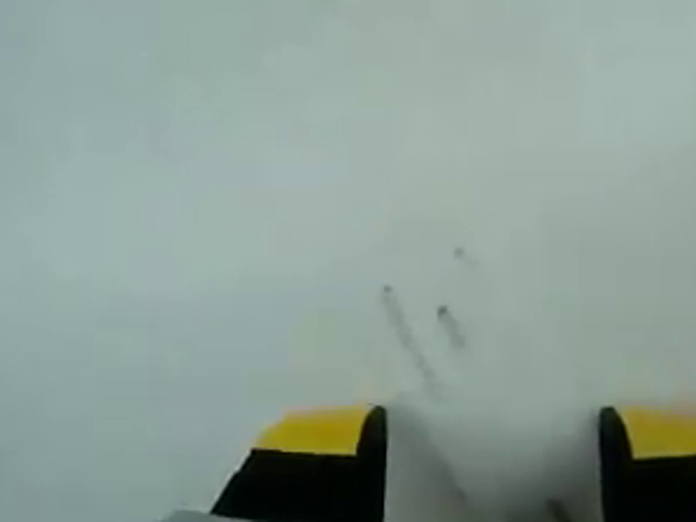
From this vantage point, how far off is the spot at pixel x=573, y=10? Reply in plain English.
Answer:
5.4 in.
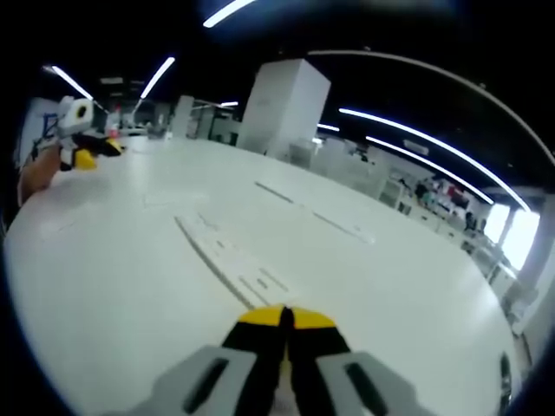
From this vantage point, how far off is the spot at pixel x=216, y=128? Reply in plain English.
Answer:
184.2 in.
